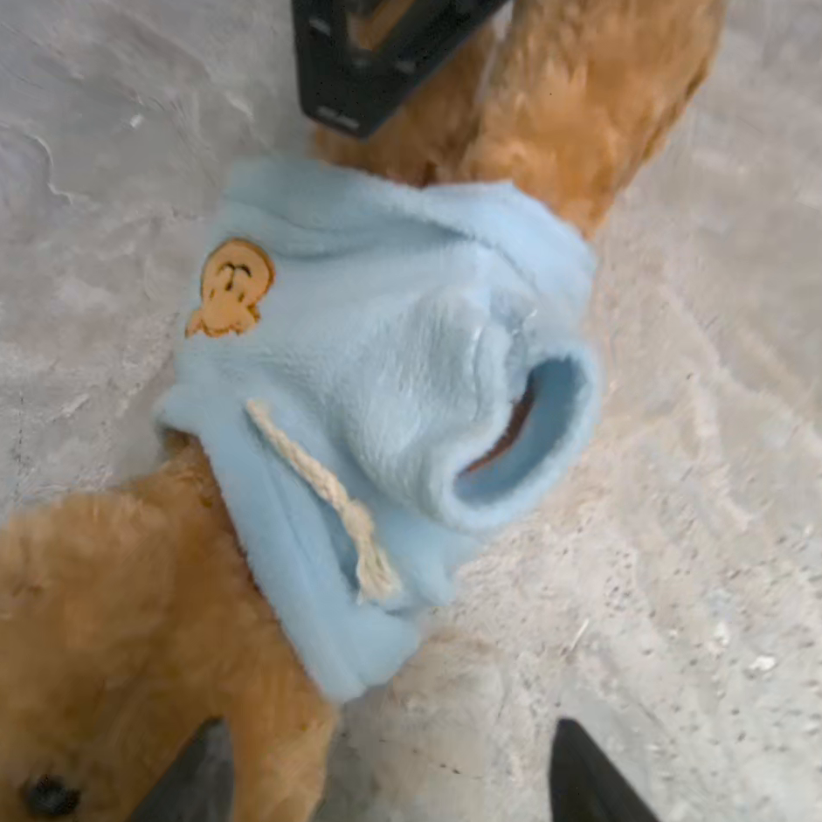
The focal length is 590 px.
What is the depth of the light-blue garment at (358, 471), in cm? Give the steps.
Actual size: about 11.3 cm
Edges: (301, 658), (447, 186)
Size in the image = sqrt((447 - 301)^2 + (658 - 186)^2) = 494 px
Depth = focal length * actual size / size in the image = 590 * 11.3 / 494 = 13.5 cm
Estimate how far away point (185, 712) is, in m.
0.129
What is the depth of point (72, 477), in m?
0.270
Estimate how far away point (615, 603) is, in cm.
19.5
